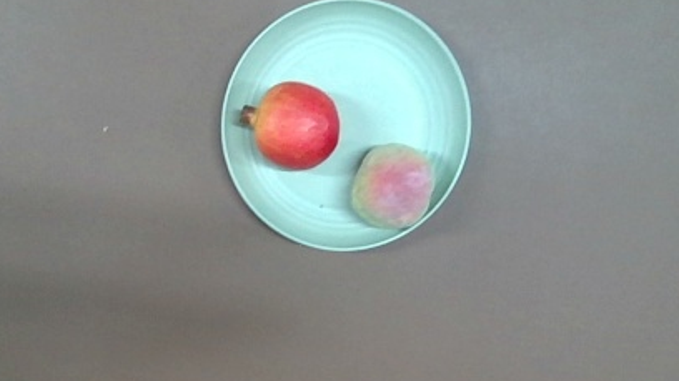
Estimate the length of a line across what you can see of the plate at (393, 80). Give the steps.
Physical size ~ 22.9 cm
Edge pixels: (222, 123), (470, 123)
Apparent size = 470 - 222 = 248 px
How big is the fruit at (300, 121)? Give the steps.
Physical size ~ 7.5 cm
Edge pixels: (259, 149), (332, 100)
Apparent size = sqrt((332 - 259)**2 + (149 - 100)**2) = 88 px
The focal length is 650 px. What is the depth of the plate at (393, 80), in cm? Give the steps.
Distance = focal length * physical size / apparent size = 650 * 22.9 / 248 = 60.0 cm
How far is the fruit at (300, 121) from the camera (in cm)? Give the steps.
Distance = focal length * physical size / apparent size = 650 * 7.5 / 88 = 55.4 cm
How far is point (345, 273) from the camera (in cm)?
63.5
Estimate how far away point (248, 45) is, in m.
0.600
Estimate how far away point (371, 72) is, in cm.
59.4
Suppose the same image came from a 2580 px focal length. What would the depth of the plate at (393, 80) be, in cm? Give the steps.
Distance = focal length * physical size / apparent size = 2580 * 22.9 / 248 = 238.2 cm
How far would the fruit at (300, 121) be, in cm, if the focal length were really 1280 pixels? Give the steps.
Distance = focal length * physical size / apparent size = 1280 * 7.5 / 88 = 109.1 cm
